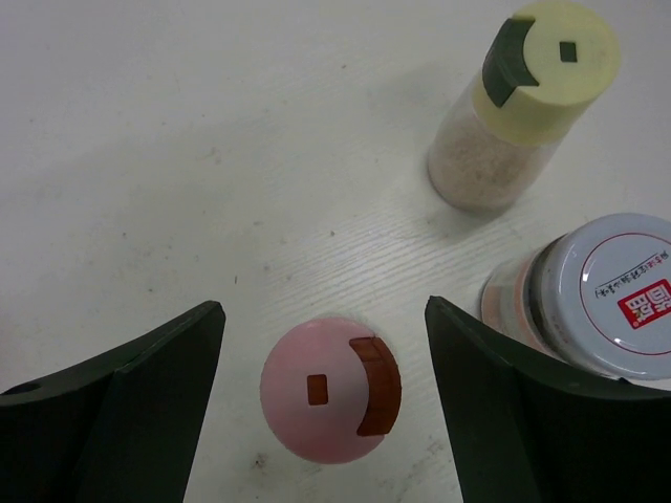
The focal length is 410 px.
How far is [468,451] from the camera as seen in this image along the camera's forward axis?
0.337 feet

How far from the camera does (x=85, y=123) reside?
278 mm

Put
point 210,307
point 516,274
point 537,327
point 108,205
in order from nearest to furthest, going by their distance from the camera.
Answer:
point 210,307 < point 537,327 < point 516,274 < point 108,205

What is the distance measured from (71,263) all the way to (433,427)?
24.1 cm

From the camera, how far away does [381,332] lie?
0.793ft

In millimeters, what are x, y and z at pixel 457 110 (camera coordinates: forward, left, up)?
(208, -61, 73)

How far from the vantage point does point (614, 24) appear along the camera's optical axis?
0.280 meters

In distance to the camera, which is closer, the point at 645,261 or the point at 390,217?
the point at 645,261

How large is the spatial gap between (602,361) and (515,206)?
131 millimetres

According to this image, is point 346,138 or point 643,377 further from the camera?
point 346,138

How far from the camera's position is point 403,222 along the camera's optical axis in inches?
10.05

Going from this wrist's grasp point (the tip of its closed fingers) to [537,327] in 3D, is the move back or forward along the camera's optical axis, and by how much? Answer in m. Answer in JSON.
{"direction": "forward", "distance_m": 0.019}

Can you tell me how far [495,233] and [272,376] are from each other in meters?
0.175

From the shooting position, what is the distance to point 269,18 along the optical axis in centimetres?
29.1

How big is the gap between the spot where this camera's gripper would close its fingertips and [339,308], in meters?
0.097

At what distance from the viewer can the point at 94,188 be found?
10.54 inches

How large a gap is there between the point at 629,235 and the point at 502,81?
7.5cm

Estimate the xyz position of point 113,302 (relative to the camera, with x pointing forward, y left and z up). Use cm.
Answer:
(25.1, 13.7, -2.9)

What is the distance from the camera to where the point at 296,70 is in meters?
0.281

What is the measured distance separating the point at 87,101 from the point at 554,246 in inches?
11.93

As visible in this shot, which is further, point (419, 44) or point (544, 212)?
point (419, 44)

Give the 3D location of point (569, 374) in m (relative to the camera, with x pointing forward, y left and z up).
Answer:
(0.078, -0.044, -0.023)

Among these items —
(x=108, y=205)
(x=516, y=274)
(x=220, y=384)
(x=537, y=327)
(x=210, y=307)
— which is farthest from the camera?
(x=108, y=205)

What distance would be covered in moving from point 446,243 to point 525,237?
0.049 metres

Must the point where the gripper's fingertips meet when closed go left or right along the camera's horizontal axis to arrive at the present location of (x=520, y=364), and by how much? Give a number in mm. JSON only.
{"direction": "right", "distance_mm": 43}

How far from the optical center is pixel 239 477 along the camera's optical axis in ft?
0.747

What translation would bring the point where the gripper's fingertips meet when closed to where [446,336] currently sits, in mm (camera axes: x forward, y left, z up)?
(-27, -37, -5)
